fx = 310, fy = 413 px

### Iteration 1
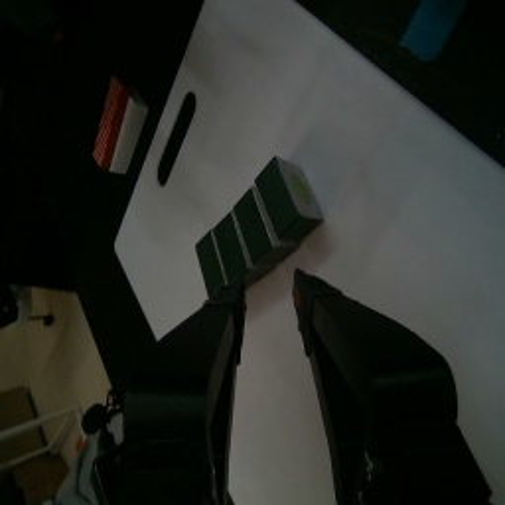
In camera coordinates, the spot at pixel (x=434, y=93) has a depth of 183 millimetres.
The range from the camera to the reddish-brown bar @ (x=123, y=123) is 362 millimetres.
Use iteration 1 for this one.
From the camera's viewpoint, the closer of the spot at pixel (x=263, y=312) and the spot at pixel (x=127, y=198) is the spot at pixel (x=263, y=312).

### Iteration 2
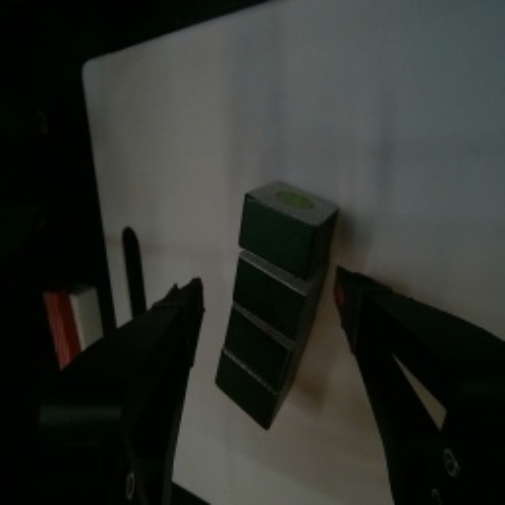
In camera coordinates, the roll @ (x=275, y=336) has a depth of 161 millimetres.
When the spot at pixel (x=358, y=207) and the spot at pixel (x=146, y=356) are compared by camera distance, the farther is the spot at pixel (x=358, y=207).
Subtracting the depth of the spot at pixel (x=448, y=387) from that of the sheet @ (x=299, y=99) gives 90 millimetres.

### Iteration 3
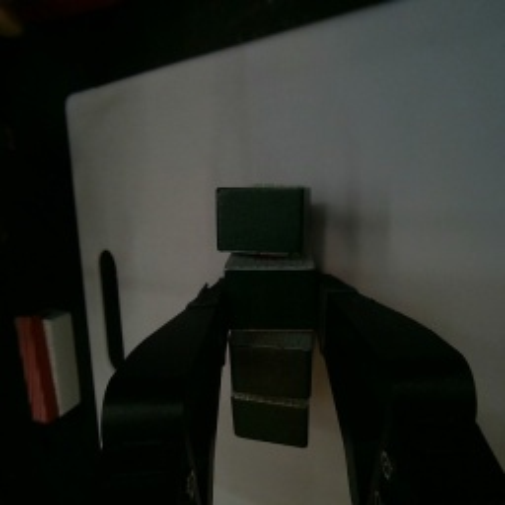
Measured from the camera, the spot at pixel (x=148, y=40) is 216 millimetres away.
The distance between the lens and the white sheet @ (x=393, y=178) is 155 millimetres.
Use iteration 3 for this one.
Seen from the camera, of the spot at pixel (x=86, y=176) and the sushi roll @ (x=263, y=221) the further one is the spot at pixel (x=86, y=176).
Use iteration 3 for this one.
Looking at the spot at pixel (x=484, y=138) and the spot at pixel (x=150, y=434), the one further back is the spot at pixel (x=484, y=138).
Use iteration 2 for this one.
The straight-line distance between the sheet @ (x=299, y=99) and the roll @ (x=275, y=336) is 94 millimetres.
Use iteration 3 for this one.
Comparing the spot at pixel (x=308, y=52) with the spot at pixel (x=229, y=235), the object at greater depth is the spot at pixel (x=308, y=52).
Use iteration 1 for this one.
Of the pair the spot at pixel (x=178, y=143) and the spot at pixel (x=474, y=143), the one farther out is the spot at pixel (x=178, y=143).
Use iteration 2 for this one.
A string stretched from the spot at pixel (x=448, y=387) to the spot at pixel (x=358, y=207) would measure 95 millimetres.
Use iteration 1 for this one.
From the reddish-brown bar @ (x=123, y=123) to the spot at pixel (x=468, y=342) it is 366 millimetres.
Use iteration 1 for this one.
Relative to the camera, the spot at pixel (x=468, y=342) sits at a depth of 169 millimetres.
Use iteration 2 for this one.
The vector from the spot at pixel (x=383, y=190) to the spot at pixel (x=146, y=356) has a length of 122 millimetres.
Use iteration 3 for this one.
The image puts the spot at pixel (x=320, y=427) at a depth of 192 millimetres.
